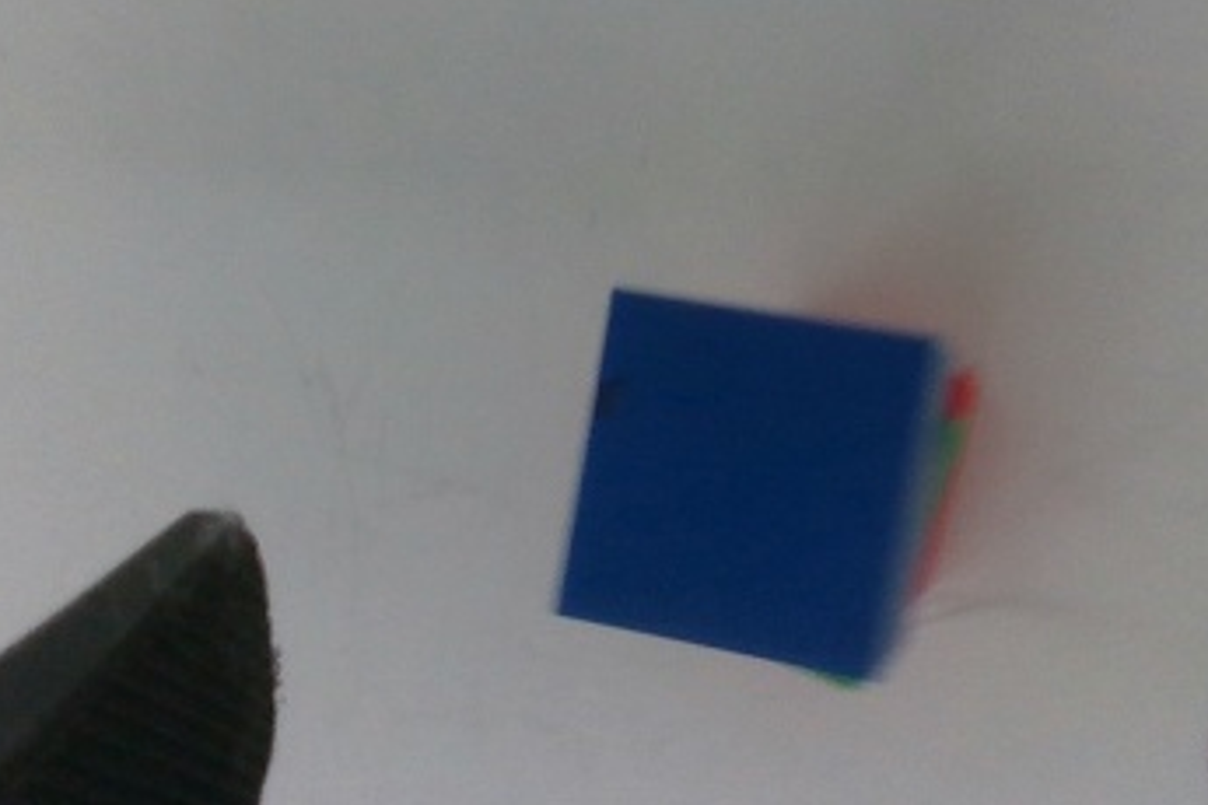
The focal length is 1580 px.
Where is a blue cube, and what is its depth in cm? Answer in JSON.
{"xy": [747, 463], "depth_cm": 23.6}
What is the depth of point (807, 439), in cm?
23.5
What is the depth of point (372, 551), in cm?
39.6
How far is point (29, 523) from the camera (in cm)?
42.0
